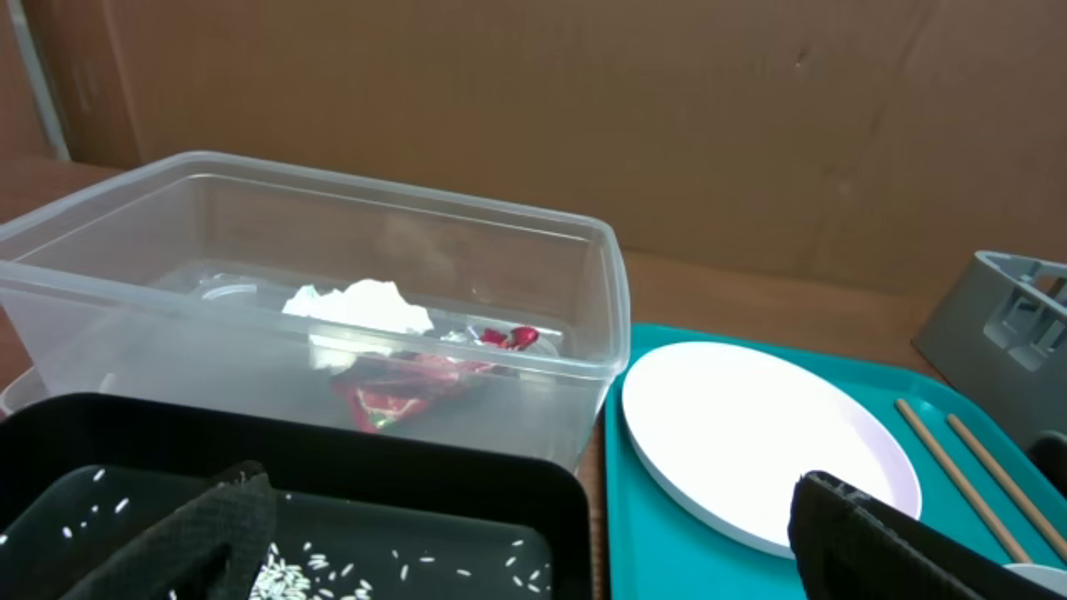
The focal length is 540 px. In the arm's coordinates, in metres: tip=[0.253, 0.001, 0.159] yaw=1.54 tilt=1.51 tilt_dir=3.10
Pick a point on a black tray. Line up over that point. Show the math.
Black tray: at (417, 499)
Going straight down, the gripper lands: below the image
Gap right in the image: about -0.033 m
Gap up in the image: about 0.124 m
Image right, in the arm's axes = (cos(yaw), sin(yaw)) = (cos(1.54), sin(1.54)) = (0.031, 1.000)
Image up, in the arm's axes = (-sin(yaw), cos(yaw)) = (-1.000, 0.031)
Move = gap right * image right + gap up * image up = -0.033 * (0.031, 1.000) + 0.124 * (-1.000, 0.031) = (-0.125, -0.029) m
Goal = tip + move = (0.253, 0.001) + (-0.125, -0.029) = (0.128, -0.028) m
Length of the move = sqrt((-0.125)^2 + (-0.029)^2) = 0.128 m
Already lined up (within 0.02 m)? 0.128 >= 0.02, so no
